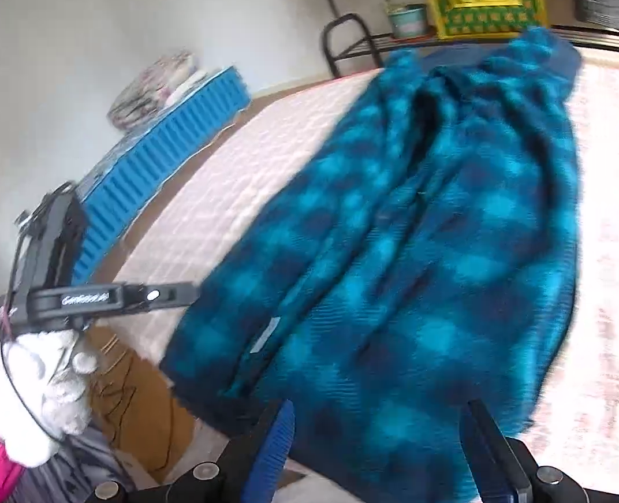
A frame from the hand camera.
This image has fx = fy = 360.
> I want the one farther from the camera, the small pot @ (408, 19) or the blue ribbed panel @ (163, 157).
blue ribbed panel
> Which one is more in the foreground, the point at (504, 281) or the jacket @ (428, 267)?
point at (504, 281)
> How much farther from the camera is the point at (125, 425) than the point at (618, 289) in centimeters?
61.4
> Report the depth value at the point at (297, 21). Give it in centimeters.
155.5
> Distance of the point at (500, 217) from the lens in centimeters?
21.6
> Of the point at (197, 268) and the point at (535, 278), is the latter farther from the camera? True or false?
false
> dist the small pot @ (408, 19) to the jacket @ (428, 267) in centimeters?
105.6
